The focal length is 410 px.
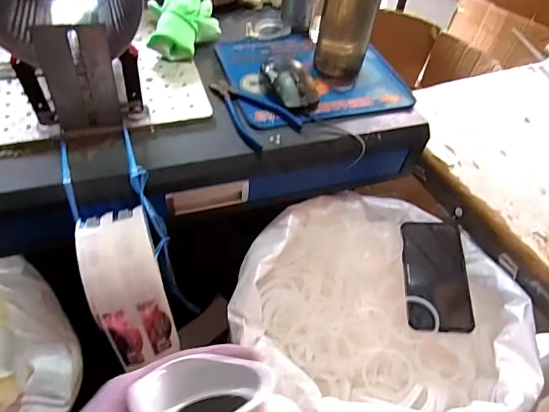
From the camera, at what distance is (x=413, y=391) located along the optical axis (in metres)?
0.491

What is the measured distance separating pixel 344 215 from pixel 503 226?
215mm

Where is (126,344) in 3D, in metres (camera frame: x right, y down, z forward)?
(-0.165, 0.154, 0.443)

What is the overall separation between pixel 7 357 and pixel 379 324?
499mm

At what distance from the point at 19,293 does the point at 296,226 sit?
451 mm

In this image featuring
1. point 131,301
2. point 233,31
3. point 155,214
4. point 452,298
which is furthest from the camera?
point 233,31

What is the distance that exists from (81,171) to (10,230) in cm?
11.2

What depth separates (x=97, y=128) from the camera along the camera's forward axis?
49.9 centimetres

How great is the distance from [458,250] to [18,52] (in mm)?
597

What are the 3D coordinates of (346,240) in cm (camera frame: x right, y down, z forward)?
(10.6, 5.1, 60.7)

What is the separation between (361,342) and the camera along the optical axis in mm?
551

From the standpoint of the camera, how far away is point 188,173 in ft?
1.633

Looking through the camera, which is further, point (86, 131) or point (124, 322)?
point (86, 131)

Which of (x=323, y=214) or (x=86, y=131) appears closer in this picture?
(x=86, y=131)

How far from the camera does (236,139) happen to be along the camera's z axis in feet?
1.715

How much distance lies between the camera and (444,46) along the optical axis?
132.4 cm

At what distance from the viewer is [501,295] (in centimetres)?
54.9

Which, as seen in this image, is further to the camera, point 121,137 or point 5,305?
point 5,305

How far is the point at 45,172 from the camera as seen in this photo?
467 mm

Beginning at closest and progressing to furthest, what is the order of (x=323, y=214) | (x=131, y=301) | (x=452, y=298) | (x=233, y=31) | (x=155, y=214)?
(x=131, y=301) < (x=155, y=214) < (x=452, y=298) < (x=323, y=214) < (x=233, y=31)

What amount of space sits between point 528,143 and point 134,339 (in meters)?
0.691

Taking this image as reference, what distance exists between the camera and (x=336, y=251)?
605mm

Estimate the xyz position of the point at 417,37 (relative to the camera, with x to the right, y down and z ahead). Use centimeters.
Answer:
(46.3, -54.4, 137.1)
